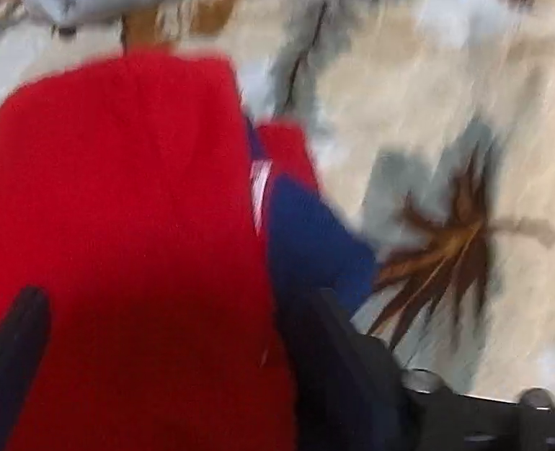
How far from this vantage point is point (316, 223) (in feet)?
0.568

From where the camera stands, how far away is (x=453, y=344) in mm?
179

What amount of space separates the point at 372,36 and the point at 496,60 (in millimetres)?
84

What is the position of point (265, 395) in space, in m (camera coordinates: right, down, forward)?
(-0.002, 0.053, 0.131)

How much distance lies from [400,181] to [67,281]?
0.165 metres

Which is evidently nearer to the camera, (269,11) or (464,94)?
(464,94)

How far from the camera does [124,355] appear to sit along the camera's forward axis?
142mm

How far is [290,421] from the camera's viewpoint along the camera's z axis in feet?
0.402

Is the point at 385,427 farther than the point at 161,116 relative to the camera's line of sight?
No

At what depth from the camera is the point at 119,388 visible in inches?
5.26

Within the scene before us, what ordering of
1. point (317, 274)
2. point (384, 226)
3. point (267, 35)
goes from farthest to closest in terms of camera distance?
point (267, 35) > point (384, 226) > point (317, 274)

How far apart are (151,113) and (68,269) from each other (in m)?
0.082

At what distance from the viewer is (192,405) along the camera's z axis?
12.9 centimetres

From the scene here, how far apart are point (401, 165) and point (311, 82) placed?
7.9cm

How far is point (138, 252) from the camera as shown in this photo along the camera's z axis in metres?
0.166

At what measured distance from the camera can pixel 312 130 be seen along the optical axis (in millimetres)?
246

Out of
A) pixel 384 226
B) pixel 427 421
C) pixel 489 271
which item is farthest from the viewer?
pixel 384 226

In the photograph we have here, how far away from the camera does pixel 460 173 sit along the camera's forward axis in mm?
216

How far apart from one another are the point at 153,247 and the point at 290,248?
0.173 feet

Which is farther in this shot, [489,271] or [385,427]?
[489,271]

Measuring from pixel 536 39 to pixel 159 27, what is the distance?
0.869 feet

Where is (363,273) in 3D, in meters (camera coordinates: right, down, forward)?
(0.031, 0.017, 0.157)

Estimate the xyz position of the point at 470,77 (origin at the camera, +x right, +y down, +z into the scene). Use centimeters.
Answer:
(11.8, -8.1, 23.4)
